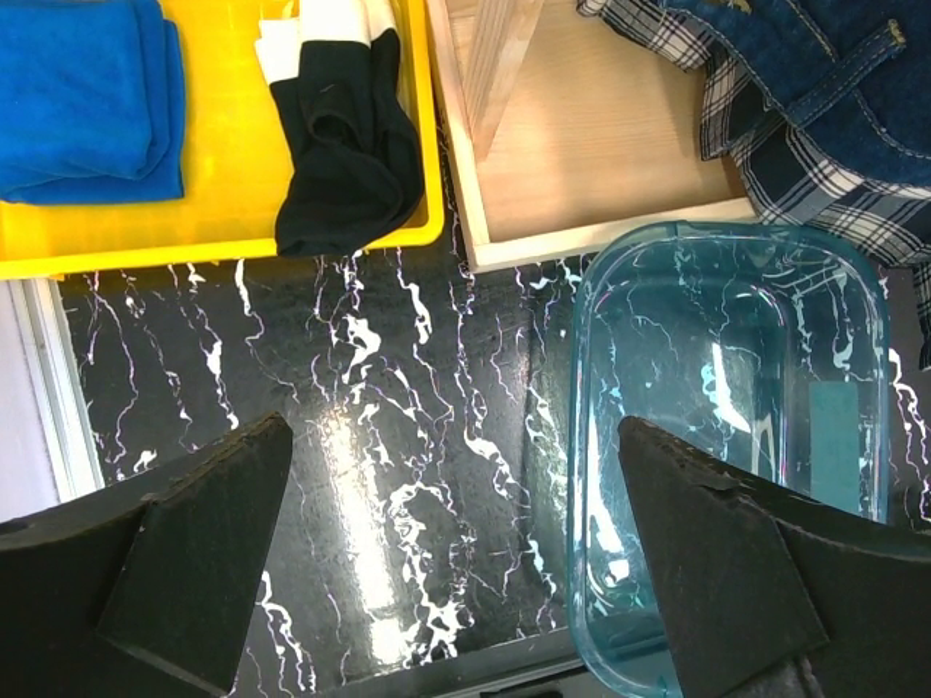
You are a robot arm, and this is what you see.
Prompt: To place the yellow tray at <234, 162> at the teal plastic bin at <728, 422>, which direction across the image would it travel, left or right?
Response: Right

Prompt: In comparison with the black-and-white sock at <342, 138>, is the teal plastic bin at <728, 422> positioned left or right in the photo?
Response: Right

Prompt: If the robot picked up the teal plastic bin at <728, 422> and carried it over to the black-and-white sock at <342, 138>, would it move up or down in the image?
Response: Up

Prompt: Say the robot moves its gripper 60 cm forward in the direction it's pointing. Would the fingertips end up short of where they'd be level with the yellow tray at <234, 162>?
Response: No

